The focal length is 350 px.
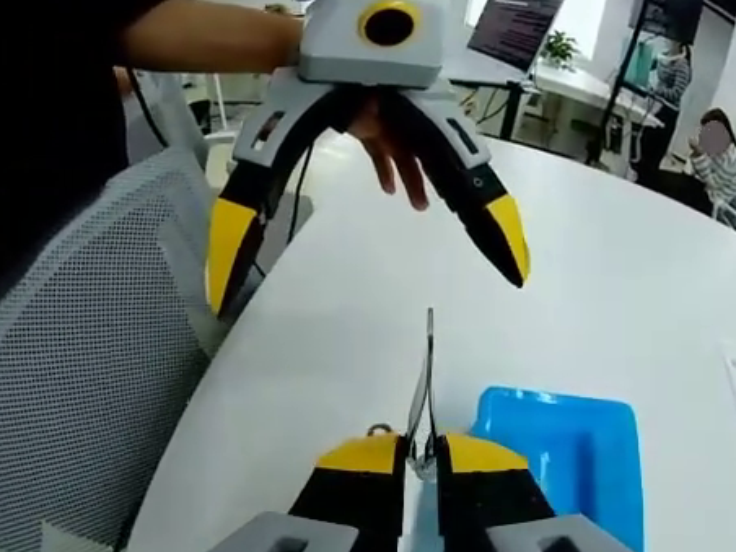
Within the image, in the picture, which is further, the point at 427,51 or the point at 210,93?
the point at 210,93

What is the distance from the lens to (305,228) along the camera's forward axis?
40.1 centimetres

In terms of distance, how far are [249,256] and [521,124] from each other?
349.7 cm

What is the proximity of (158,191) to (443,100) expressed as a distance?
9.26 inches

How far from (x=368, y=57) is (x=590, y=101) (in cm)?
210.8

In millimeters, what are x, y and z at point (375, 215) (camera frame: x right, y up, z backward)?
(8, 75, -424)

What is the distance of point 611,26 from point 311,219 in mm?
4333

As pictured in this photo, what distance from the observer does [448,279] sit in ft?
1.14

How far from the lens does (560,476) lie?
196mm

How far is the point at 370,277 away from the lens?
347 millimetres

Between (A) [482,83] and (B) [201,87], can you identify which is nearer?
(A) [482,83]

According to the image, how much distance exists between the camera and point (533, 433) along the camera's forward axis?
0.22 m

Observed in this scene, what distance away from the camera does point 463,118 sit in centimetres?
18.1

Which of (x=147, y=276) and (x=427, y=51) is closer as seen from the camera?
(x=427, y=51)

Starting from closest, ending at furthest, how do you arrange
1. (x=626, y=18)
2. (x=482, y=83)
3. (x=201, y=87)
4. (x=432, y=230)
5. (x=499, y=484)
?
(x=499, y=484) → (x=432, y=230) → (x=482, y=83) → (x=626, y=18) → (x=201, y=87)

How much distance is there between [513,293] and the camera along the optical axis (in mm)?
335

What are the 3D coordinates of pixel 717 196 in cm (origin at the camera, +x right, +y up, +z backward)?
(193.1, 48.2, -114.5)

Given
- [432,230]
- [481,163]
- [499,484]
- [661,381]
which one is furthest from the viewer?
[432,230]

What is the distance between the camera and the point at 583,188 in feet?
1.73

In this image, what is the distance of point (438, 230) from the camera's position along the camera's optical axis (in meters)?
0.41

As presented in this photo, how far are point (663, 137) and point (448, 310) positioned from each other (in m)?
2.37

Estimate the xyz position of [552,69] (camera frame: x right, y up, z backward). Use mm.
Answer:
(1343, 1624, -2022)
